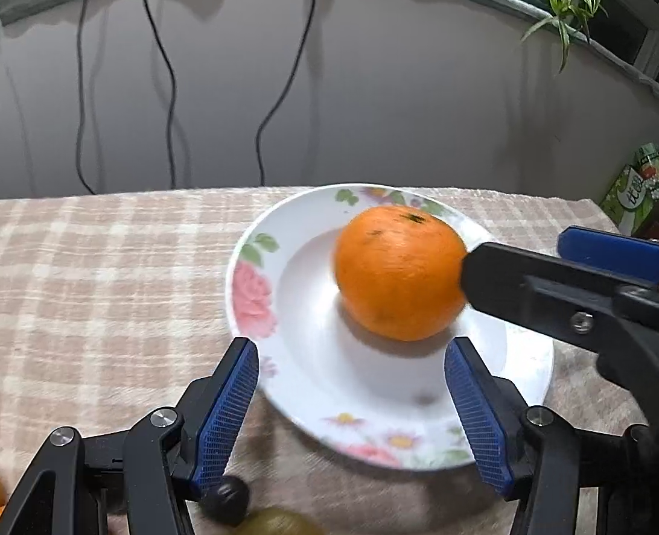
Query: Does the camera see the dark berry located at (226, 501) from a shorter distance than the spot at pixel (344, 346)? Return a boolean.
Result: true
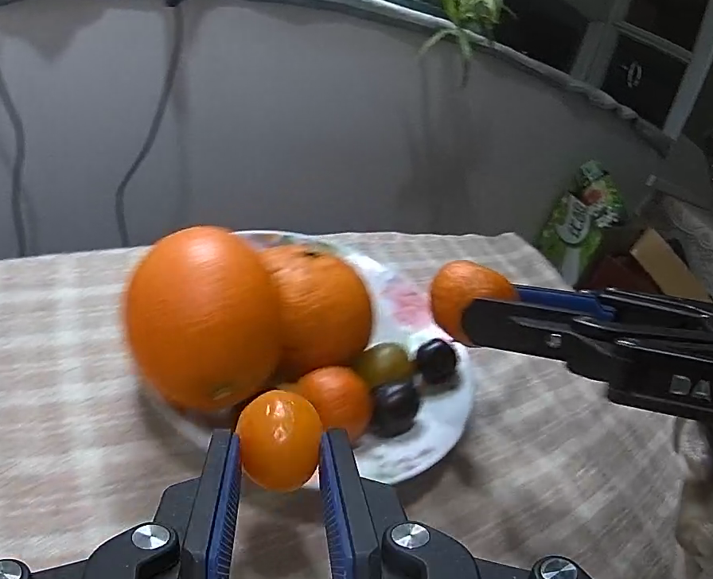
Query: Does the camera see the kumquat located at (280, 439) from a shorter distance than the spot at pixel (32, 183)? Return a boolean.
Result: true
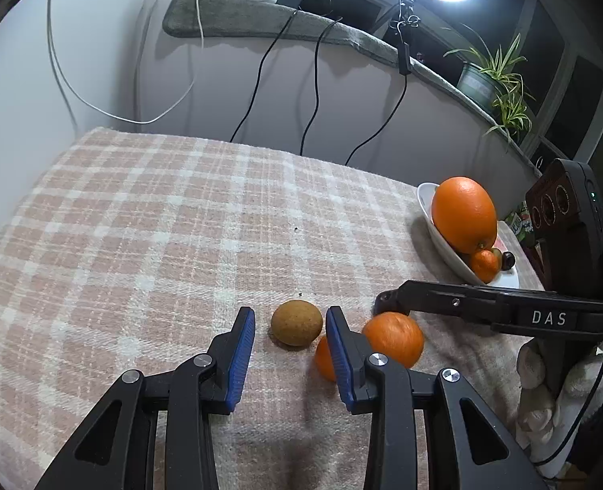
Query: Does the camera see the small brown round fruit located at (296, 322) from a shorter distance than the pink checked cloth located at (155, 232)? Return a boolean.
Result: true
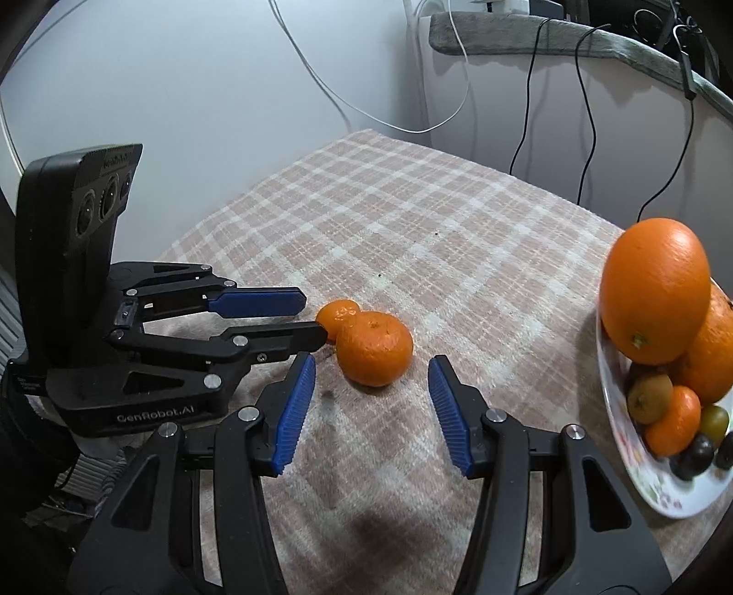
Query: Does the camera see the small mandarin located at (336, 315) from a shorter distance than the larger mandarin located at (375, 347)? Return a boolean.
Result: false
